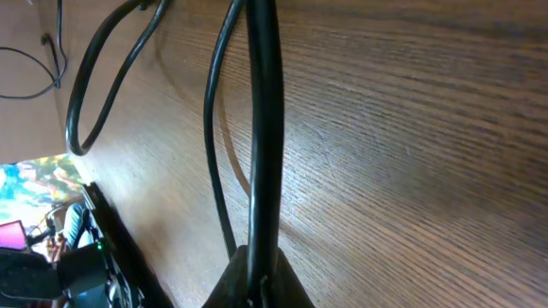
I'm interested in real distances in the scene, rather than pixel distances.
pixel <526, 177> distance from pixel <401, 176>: 0.034 m
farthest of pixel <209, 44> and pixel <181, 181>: pixel <181, 181>
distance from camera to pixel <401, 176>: 0.107 m
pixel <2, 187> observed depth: 2.092 m
